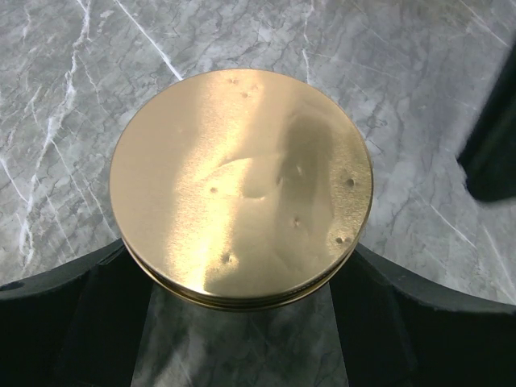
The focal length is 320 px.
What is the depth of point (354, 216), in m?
0.09
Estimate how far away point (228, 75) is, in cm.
11.3
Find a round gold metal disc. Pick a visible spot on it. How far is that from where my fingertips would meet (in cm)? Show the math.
Where the fingertips would meet: at (244, 233), depth ≈ 14.9 cm
Round gold metal disc: at (240, 179), depth ≈ 9.5 cm
Forward = object depth - fingertip depth = 9.5 - 14.9 = -5.4 cm
Right of the fingertips ≈ 0.1 cm
Down from the fingertips ≈ -2.3 cm
Straight-line distance = √(forward² + right² + down²) = √((-5.4)² + 0.1² + (-2.3)²) = 5.9 cm
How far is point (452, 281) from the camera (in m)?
0.16
